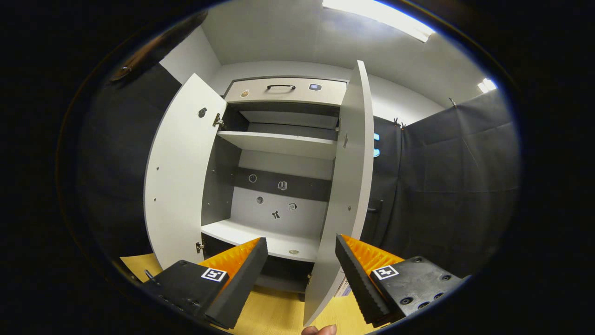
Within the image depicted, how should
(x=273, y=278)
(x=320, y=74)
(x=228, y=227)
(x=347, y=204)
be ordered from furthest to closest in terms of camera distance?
1. (x=320, y=74)
2. (x=228, y=227)
3. (x=273, y=278)
4. (x=347, y=204)

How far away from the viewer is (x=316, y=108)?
1.748ft

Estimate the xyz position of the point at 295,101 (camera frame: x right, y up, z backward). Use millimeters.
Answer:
(-10, 296, -503)

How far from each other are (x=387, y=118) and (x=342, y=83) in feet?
3.304

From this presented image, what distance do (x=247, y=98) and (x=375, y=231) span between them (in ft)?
4.234

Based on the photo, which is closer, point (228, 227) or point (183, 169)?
point (183, 169)

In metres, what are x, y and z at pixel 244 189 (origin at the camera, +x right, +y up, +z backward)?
(-0.295, -0.110, -0.768)

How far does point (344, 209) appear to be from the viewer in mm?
257

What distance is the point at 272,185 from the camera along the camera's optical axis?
2.489ft

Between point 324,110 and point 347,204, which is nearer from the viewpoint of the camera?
point 347,204

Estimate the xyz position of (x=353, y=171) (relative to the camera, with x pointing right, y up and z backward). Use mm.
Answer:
(95, -1, -248)

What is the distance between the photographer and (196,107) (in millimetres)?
347

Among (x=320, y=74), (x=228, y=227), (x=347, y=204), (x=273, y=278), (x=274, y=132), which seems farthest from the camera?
(x=320, y=74)

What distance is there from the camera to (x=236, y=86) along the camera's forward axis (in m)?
0.539

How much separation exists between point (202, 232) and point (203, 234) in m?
0.038

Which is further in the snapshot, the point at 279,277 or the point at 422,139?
the point at 422,139

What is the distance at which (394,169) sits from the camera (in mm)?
1043

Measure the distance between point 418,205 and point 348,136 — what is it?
35.44 inches

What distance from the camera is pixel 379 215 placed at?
3.268ft

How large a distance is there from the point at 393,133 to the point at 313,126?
34.03 inches

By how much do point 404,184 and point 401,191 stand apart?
6.6cm

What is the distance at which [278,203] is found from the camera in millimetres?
742

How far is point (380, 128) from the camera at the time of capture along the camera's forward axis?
1.116m
